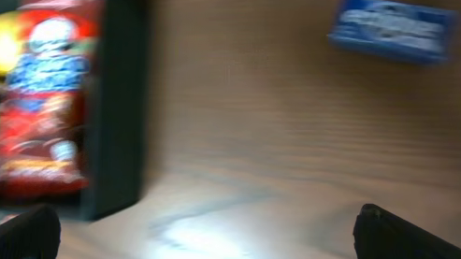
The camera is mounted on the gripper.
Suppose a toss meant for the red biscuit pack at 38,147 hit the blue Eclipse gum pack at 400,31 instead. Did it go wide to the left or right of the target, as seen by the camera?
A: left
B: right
B
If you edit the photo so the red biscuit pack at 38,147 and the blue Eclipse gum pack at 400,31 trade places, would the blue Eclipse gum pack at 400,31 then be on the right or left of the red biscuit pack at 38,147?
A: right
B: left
B
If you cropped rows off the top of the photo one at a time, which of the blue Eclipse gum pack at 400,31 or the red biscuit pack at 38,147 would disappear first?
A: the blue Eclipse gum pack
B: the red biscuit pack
A
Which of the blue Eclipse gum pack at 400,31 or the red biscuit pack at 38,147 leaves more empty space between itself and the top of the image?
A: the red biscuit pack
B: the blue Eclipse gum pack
A
